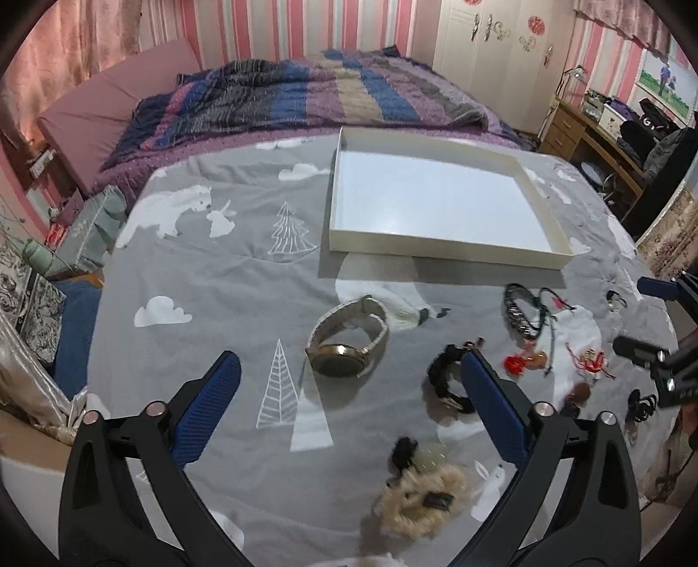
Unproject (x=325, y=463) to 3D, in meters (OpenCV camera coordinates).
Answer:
(-0.018, 0.144, 0.173)

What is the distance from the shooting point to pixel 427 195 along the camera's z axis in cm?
34.9

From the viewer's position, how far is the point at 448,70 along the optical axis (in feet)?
5.721

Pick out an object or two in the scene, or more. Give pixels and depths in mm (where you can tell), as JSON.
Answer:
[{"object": "wristwatch", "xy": [345, 345]}, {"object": "grey bedcover", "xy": [210, 279], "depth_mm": 256}]

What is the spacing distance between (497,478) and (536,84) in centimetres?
325.2

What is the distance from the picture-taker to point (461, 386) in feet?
0.694

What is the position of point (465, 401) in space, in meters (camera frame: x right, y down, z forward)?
(0.098, 0.103, 0.194)

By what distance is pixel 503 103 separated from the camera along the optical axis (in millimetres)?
1985

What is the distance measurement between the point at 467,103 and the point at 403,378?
1362mm

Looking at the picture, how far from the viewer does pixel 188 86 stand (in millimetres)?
1061

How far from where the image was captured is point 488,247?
0.267 meters

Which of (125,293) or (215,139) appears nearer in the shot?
(125,293)

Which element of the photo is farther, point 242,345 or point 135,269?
point 135,269

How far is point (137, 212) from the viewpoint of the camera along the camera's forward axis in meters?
0.310

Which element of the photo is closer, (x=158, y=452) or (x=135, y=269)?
(x=158, y=452)

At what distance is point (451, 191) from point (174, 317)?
38.8 cm

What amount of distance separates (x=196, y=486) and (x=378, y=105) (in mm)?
1306

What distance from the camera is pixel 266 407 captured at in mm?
194
